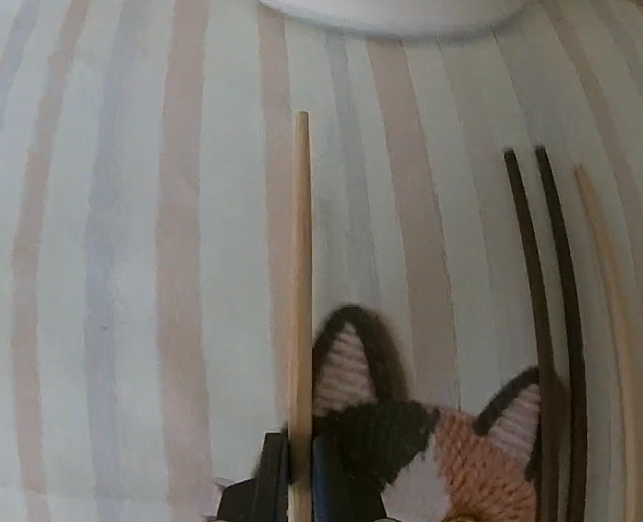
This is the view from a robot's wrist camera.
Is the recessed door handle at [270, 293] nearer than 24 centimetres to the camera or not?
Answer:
No recessed door handle in view, so I can't say.
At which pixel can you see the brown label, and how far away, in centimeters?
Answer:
No brown label in view, so I can't say.
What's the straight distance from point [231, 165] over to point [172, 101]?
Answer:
3.7 centimetres
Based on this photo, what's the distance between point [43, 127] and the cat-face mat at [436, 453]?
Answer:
19.3 centimetres
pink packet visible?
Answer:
nope
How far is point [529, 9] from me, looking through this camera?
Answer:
17.6 centimetres
